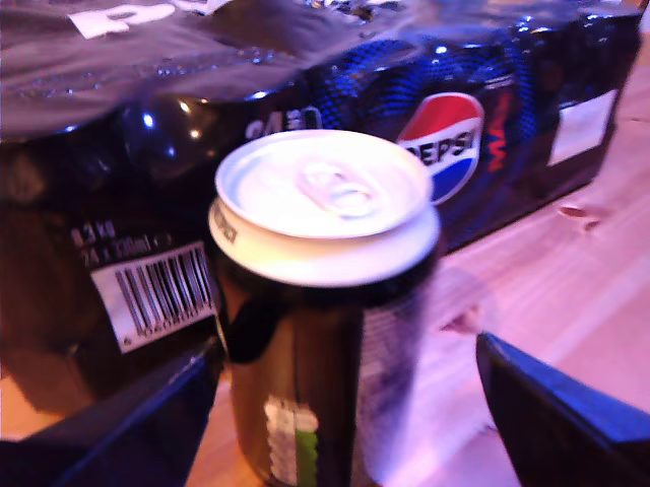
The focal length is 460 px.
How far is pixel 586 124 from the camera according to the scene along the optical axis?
295mm

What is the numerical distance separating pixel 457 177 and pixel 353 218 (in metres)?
0.152

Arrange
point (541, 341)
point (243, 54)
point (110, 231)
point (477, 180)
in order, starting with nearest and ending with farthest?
point (110, 231) < point (243, 54) < point (541, 341) < point (477, 180)

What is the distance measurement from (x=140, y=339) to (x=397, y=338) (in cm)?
10.5

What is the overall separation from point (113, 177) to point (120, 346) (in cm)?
6.4

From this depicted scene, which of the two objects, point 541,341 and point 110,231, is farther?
point 541,341

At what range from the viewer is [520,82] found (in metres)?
0.241

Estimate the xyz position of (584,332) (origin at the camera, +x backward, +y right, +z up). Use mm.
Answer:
(-228, 125, -41)

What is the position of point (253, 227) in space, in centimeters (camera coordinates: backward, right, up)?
(-9.9, -1.7, 0.5)

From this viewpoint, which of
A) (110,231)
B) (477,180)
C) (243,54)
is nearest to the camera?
(110,231)

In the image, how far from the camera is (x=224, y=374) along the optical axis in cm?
20.4

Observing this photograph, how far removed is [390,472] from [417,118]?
0.147 m

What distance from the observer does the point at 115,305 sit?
157 mm

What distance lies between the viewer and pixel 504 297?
9.70 inches

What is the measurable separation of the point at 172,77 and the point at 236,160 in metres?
0.062

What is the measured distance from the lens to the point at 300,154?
4.82 inches

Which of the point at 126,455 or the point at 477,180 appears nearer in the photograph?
the point at 126,455

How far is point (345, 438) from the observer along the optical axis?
0.126 m

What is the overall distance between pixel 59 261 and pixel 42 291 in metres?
0.013

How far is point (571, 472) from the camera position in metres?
0.088

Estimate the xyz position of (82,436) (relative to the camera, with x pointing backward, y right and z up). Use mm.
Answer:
(-81, -43, -33)

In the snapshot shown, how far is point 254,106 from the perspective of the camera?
156mm

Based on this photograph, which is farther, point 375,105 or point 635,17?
point 635,17
